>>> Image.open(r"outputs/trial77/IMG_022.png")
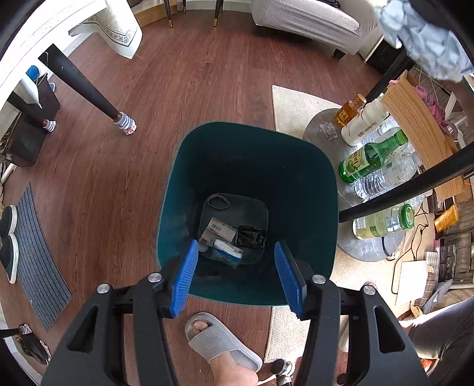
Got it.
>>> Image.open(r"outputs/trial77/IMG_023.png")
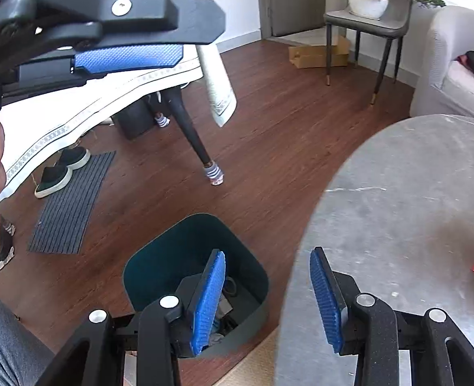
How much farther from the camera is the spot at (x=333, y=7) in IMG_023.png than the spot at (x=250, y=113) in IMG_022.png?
148.7 cm
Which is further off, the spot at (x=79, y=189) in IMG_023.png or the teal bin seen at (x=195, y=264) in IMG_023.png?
the spot at (x=79, y=189) in IMG_023.png
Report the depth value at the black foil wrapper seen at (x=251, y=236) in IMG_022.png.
about 45.3 cm
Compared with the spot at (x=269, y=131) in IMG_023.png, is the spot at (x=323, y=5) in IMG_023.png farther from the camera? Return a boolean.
true
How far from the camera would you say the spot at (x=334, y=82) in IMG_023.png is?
about 130.9 cm
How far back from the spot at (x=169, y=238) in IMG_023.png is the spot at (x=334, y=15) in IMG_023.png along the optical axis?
about 49.8 cm
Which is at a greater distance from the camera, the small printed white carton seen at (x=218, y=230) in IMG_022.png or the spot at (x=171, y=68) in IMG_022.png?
the spot at (x=171, y=68) in IMG_022.png
